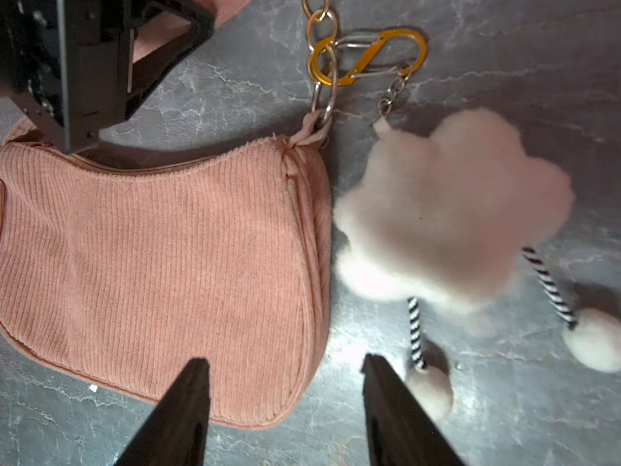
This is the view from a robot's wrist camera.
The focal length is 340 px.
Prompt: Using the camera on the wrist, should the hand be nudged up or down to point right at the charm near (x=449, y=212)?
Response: Up.

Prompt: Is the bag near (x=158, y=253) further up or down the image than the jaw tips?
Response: Up.

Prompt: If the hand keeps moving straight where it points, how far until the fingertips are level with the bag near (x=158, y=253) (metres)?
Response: 0.103 m.

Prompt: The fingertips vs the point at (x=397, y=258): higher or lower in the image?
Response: Lower.

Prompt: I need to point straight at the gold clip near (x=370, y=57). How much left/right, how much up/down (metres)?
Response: 0.044 m to the right; 0.064 m up.

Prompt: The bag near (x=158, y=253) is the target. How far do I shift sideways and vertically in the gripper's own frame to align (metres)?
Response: 0.075 m to the left; 0.039 m down.

